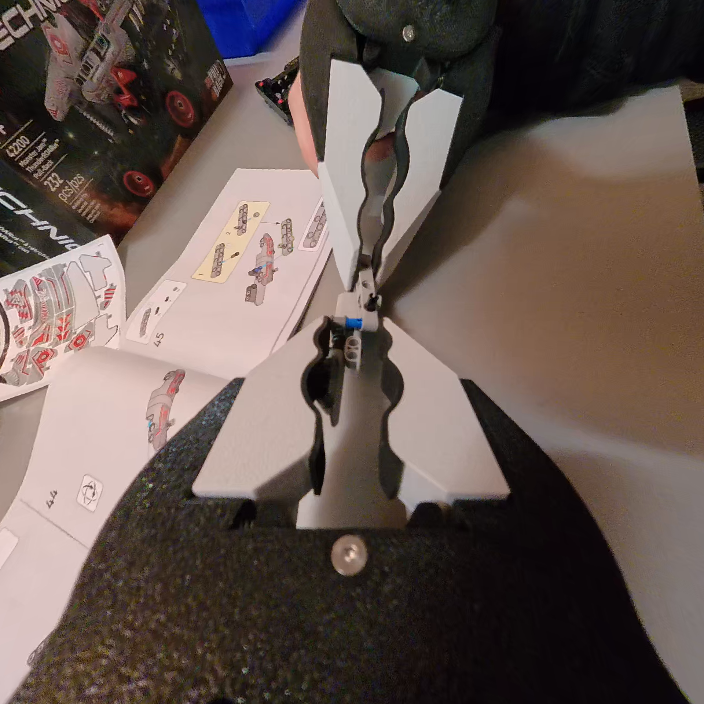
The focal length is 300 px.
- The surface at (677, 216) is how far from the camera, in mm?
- roughly 175 mm
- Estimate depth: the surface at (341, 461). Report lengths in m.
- roughly 0.153 m
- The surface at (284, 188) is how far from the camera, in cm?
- roughly 25.5 cm
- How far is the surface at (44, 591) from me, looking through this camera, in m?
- roughly 0.151 m
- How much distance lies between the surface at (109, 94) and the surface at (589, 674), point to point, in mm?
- roughly 394 mm
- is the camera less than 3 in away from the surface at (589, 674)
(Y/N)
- Y
